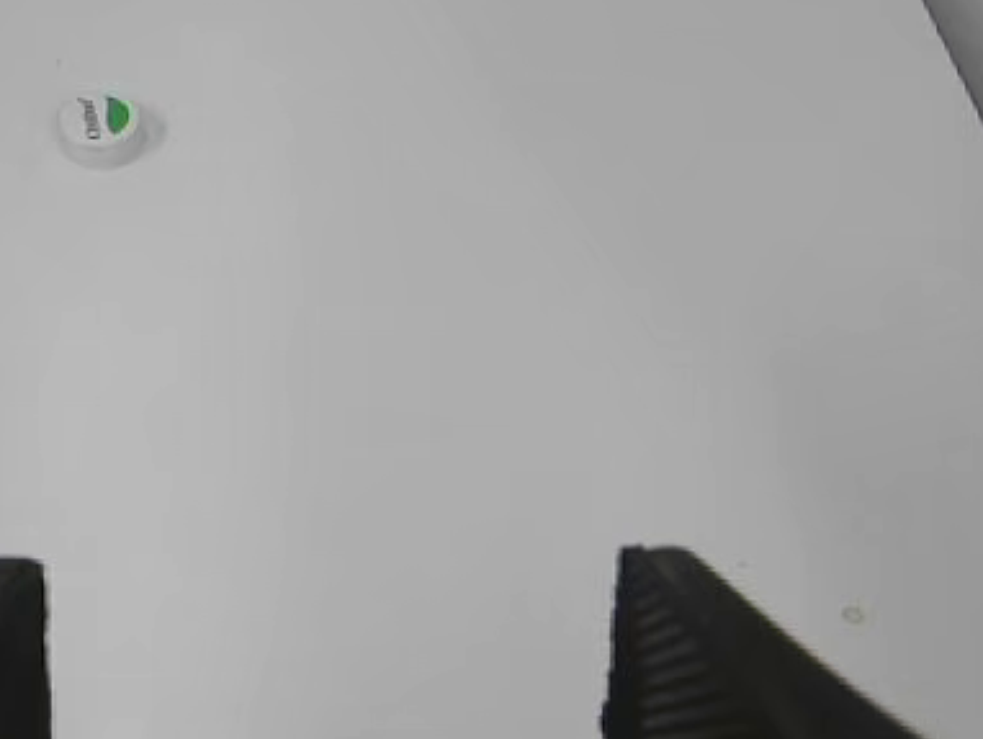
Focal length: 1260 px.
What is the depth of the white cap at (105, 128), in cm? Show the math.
Physical size ≈ 3.1 cm
Endpoints: (60, 128), (142, 128)
Size in the image = 142 - 60 = 82 px
Depth = focal length · physical size / size in the image = 1260 · 3.1 / 82 = 47.6 cm
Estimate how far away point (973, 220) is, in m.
0.504
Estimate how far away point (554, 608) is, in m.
0.387
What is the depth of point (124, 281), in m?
0.450
